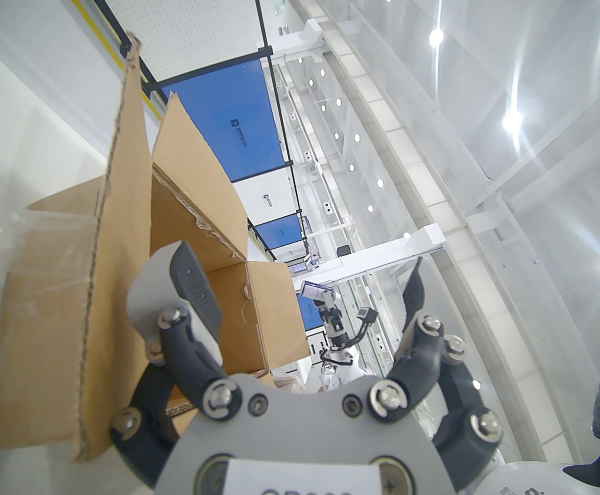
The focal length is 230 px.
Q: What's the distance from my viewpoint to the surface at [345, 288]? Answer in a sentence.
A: The depth is 7.51 m.
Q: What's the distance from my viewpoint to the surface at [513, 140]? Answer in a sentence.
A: The depth is 3.59 m.
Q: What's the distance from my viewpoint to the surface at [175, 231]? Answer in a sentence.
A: The depth is 0.33 m.
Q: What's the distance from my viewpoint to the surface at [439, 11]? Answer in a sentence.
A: The depth is 3.77 m.
